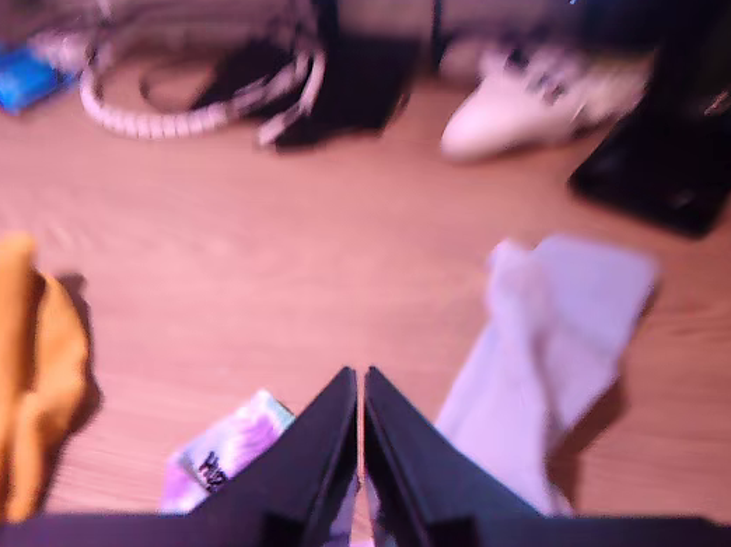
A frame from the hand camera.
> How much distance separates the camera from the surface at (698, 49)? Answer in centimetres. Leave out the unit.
45.5
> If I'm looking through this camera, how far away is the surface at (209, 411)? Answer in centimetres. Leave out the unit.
33.9
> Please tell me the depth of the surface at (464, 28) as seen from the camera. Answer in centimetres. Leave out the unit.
57.1
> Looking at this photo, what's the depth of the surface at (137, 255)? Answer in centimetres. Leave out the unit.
43.5
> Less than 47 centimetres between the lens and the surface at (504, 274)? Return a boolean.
True
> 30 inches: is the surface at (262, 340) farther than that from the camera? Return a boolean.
False
